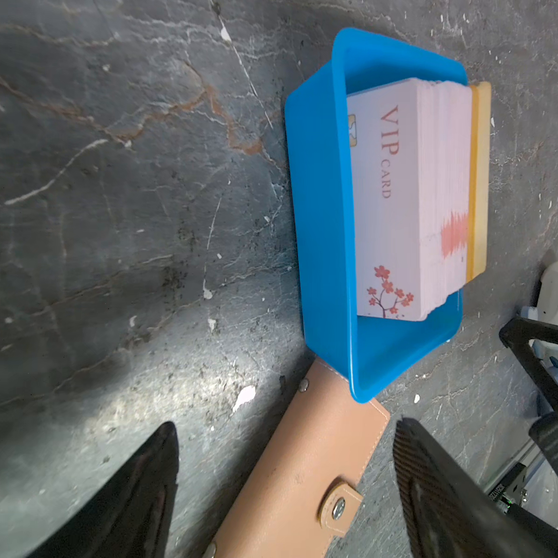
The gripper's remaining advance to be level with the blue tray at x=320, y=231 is 6 centimetres.
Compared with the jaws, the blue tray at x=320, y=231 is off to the right.
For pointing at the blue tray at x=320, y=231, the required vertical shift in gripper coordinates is up.
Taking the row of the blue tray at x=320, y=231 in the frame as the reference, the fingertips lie below it.
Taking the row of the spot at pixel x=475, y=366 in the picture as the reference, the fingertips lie below it.
